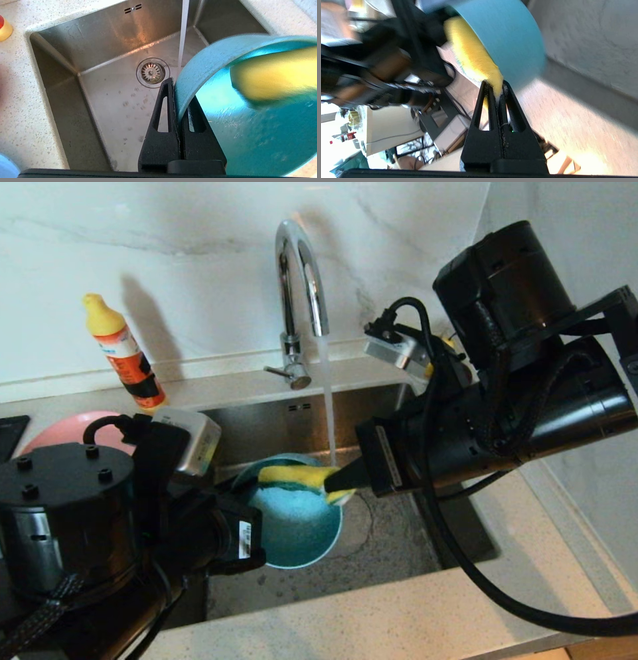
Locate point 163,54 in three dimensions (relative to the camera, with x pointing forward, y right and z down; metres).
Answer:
(0.594, 0.018, -0.131)

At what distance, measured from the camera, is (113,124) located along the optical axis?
1.655 ft

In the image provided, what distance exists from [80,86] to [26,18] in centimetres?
22.9

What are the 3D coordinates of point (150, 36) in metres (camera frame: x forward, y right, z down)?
(0.572, -0.029, -0.190)

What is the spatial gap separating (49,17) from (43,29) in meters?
0.030

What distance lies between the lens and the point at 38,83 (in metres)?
0.316

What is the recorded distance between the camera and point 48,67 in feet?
1.265

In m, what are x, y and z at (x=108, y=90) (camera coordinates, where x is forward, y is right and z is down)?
(0.545, -0.168, 0.000)

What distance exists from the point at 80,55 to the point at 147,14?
240 millimetres

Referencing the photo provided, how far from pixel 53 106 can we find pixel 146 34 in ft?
1.194

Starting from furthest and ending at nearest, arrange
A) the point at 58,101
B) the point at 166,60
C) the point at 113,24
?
the point at 166,60 > the point at 113,24 > the point at 58,101

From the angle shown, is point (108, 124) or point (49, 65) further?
point (108, 124)

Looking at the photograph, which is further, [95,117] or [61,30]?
[95,117]

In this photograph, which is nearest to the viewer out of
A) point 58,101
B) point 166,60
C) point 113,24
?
point 58,101

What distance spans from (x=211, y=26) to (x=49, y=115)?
1.725 ft

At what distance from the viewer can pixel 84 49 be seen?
0.487 metres

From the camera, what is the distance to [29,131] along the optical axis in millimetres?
281

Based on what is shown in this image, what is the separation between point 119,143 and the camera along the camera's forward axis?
485mm

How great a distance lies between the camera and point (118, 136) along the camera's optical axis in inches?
19.38

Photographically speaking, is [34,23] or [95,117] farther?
[95,117]

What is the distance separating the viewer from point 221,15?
486 millimetres

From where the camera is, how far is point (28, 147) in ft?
0.889

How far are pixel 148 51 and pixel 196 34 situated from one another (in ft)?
0.649
